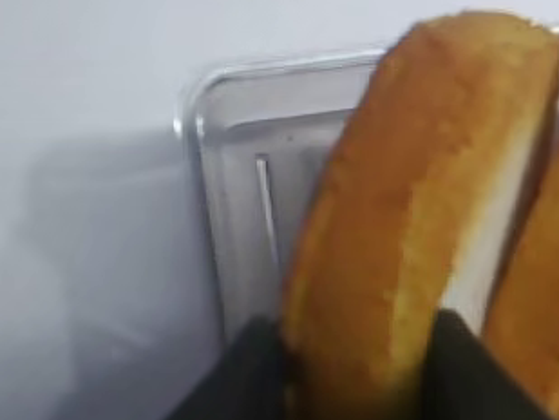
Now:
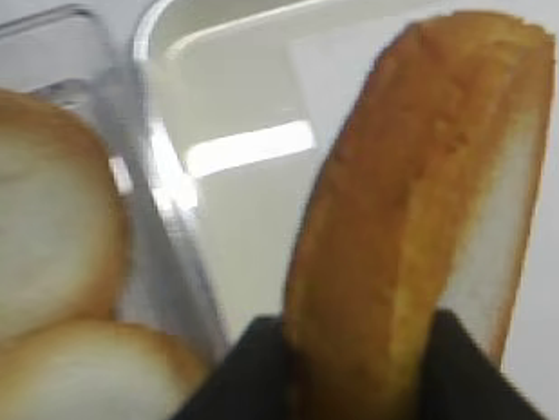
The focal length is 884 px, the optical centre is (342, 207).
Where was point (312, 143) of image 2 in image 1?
out of view
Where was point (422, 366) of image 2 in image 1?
on the gripper
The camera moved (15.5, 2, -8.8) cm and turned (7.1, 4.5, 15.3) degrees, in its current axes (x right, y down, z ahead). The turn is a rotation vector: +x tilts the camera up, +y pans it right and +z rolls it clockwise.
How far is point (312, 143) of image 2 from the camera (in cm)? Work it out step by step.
In image 1: out of view, so can't triangulate
Depth ~ 33.3 cm
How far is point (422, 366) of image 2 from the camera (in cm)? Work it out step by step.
In image 1: it moves with the camera, so can't triangulate
Depth ~ 10.4 cm
